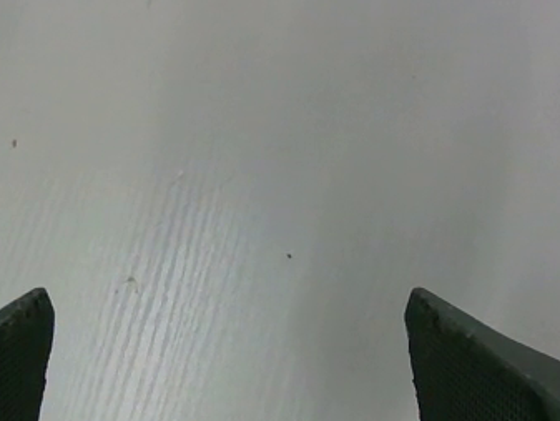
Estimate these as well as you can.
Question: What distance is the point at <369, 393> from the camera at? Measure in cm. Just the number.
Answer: 24.9

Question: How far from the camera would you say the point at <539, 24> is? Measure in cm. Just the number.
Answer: 25.5

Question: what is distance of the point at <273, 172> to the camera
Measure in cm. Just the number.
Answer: 26.4

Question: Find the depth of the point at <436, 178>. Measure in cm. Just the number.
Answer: 25.4

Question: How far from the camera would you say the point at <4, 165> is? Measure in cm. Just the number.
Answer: 28.3

